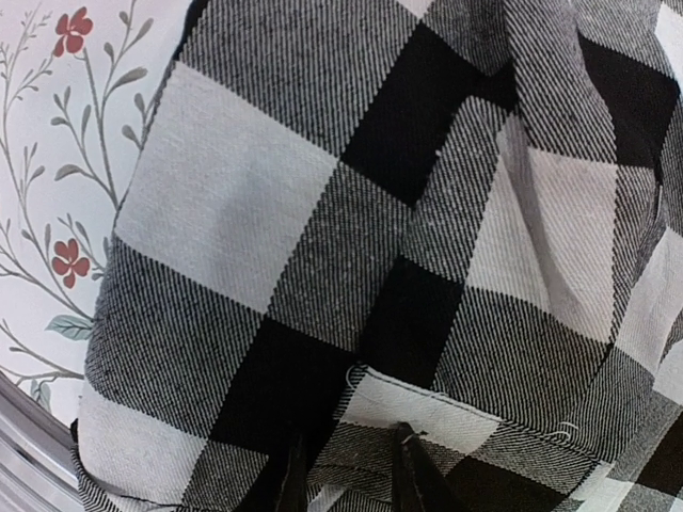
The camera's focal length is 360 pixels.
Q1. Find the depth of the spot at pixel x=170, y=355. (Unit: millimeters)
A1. 71

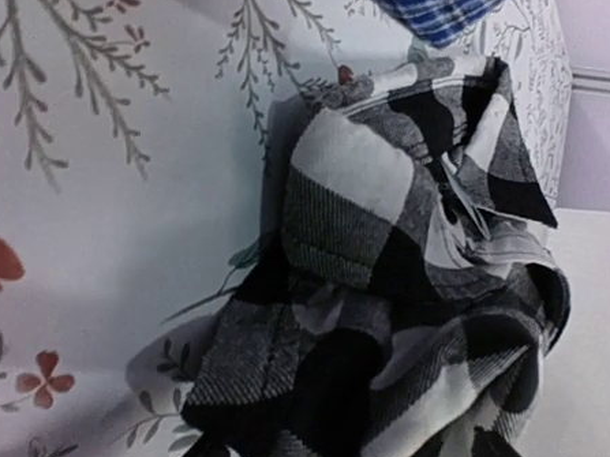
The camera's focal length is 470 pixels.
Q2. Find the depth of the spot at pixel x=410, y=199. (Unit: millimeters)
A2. 125

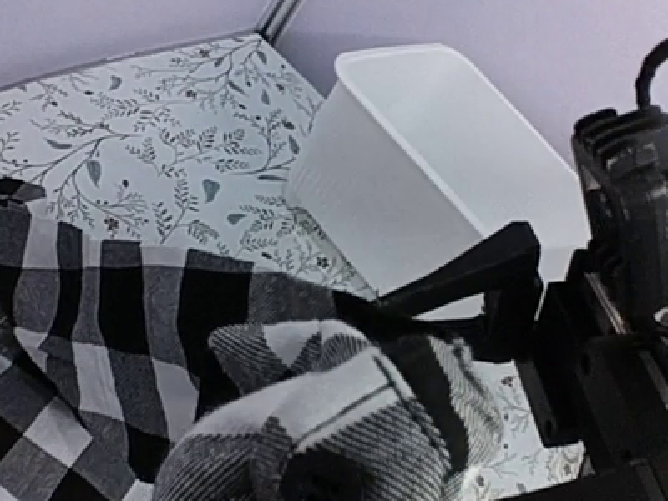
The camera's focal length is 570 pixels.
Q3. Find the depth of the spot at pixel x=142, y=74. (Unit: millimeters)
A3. 600

